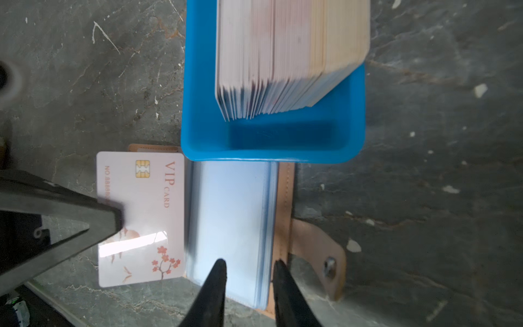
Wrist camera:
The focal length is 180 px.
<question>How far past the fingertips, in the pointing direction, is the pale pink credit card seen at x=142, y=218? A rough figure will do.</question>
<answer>Close to 3 cm.</answer>
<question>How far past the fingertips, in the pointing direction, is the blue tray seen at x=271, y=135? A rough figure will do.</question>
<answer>Close to 6 cm.</answer>
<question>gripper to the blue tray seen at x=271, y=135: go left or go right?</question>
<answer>I'd say right.</answer>
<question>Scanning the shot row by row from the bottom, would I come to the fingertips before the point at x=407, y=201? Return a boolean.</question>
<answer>True.</answer>
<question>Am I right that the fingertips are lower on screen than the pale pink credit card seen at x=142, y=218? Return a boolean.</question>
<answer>True.</answer>
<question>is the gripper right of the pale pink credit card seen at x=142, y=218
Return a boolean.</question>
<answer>true</answer>
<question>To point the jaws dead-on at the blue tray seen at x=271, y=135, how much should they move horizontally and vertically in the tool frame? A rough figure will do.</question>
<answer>The gripper should go 1 cm right and 5 cm up.</answer>
